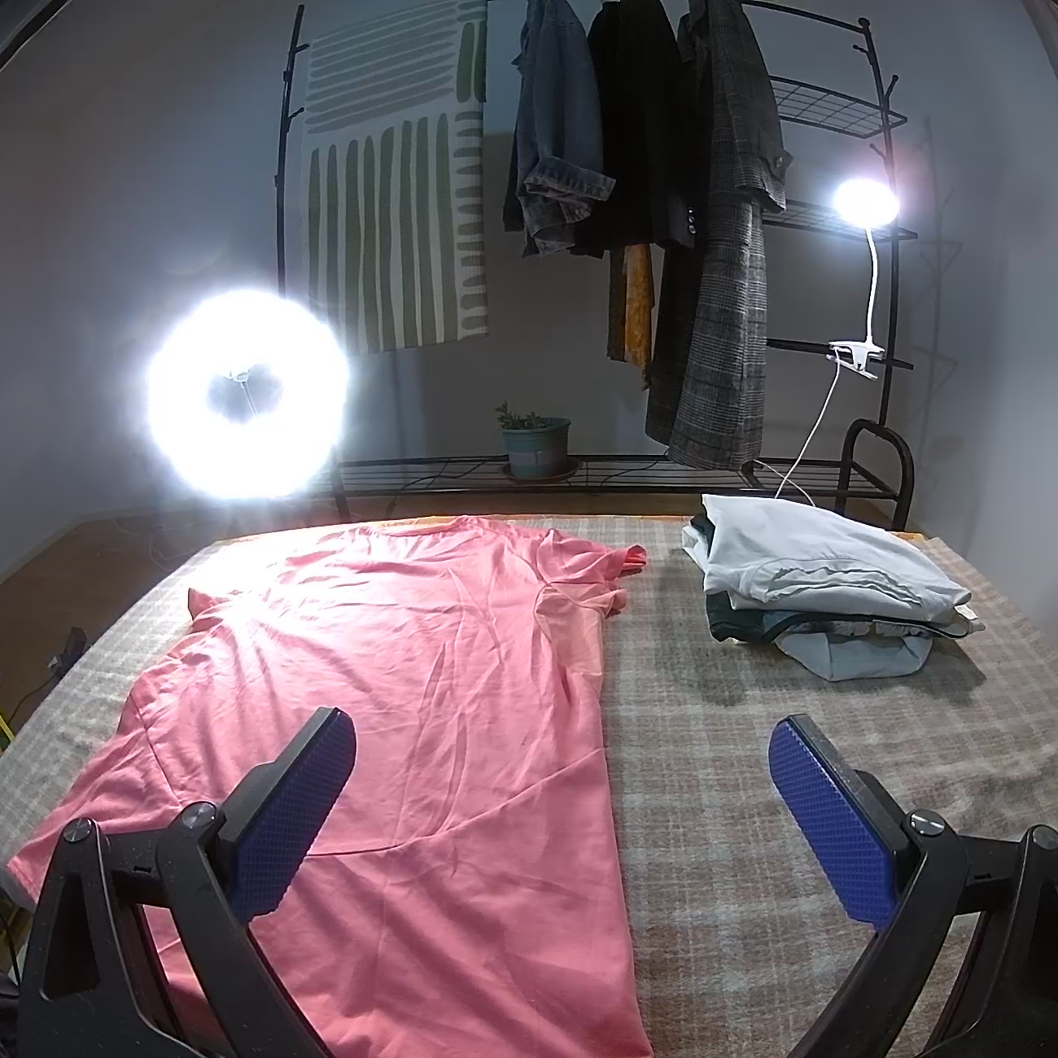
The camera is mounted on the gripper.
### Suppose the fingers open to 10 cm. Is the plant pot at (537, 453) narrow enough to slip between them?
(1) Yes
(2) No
2

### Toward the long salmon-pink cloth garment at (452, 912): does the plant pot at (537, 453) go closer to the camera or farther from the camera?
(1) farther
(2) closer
2

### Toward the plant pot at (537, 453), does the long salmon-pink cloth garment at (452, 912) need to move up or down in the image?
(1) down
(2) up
2

